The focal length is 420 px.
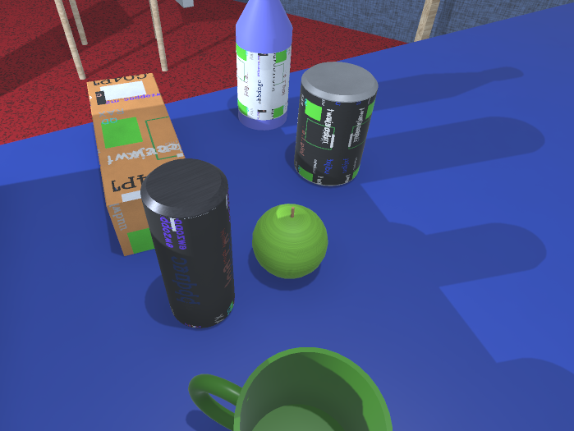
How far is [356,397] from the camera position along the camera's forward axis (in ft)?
0.797

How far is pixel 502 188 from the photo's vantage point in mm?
471

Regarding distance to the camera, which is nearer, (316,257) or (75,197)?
(316,257)

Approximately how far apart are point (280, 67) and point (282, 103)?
0.159 feet

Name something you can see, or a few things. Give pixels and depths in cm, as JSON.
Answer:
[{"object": "bottle", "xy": [263, 56], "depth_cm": 45.6}, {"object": "box", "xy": [130, 149], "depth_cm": 37.7}, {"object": "can", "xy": [333, 121], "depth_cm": 39.5}, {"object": "mug", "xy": [301, 410], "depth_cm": 28.7}]

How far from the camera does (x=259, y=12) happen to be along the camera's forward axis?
1.428 ft

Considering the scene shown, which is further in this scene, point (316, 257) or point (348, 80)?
point (348, 80)

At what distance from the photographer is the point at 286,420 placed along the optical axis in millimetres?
281

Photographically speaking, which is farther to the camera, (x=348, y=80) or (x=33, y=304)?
(x=348, y=80)

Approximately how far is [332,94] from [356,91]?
23 millimetres

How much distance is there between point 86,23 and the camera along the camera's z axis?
2358 mm

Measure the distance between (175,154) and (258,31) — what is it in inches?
6.66

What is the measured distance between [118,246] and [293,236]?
171mm

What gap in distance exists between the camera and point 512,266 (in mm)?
394

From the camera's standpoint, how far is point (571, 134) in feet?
1.823

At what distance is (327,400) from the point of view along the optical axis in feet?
0.896

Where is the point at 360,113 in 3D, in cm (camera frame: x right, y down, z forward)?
(6.9, -9.6, 39.4)

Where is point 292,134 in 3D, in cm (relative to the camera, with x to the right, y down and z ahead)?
(0.7, -10.2, 52.2)
